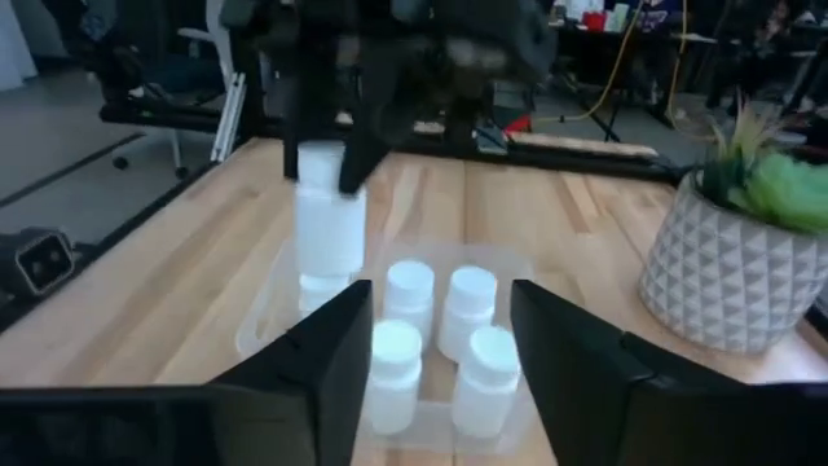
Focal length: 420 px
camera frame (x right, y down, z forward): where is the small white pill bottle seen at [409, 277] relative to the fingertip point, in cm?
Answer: -1.2, 1.7, 20.8
